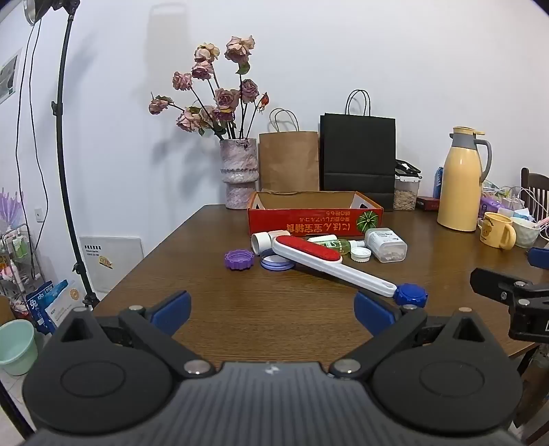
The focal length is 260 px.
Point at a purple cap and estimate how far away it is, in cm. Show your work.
Pixel: (239, 260)
Opposite edges: (223, 260), (254, 260)
Size in pixels = 254 - 223 = 31 px
True size: about 5.6 cm
Depth = focal length * true size / size in pixels = 260 * 5.6 / 31 = 47.0 cm
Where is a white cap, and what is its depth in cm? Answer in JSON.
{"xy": [361, 254], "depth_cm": 47.7}
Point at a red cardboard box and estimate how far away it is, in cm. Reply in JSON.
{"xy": [309, 221], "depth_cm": 60.2}
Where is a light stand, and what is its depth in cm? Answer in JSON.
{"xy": [60, 154], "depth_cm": 60.8}
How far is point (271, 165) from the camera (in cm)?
88.6
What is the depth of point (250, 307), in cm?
35.6
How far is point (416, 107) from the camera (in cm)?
82.4
